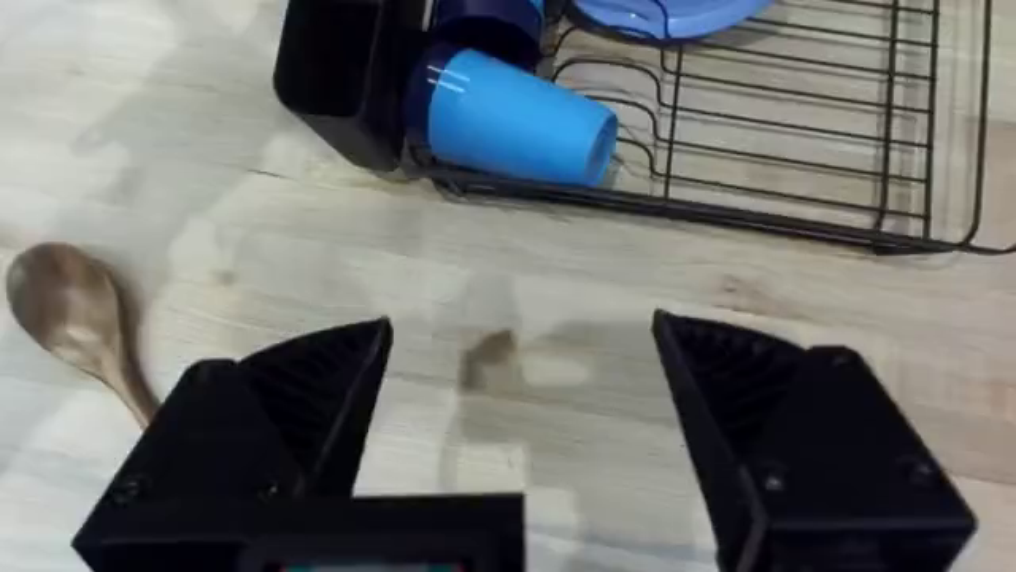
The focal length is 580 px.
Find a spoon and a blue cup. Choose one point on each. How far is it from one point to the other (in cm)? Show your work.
Spoon: at (61, 291), depth ≈ 42.3 cm
Blue cup: at (502, 124), depth ≈ 34.7 cm
Difference across the image ≈ 33.9 cm
Depth difference = 42.3 − 34.7 = 7.6 cm
Straight-line distance = √(difference across the image² + depth difference²) = √(33.9² + 7.6²) = 34.7 cm
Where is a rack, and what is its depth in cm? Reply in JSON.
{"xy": [802, 118], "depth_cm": 45.1}
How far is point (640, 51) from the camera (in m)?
0.458
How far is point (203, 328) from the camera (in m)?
0.431
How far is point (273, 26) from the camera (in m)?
0.466
